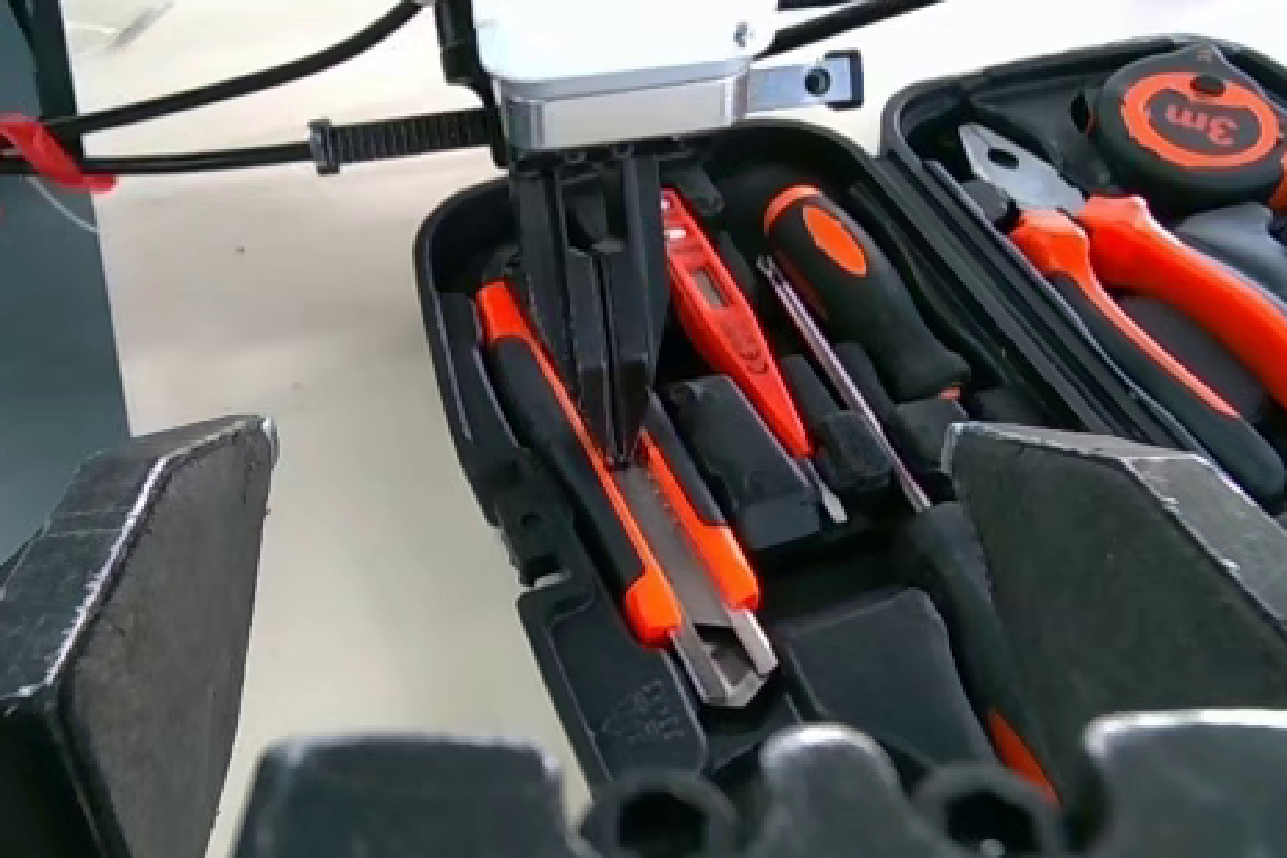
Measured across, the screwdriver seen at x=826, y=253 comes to 0.9 inches.
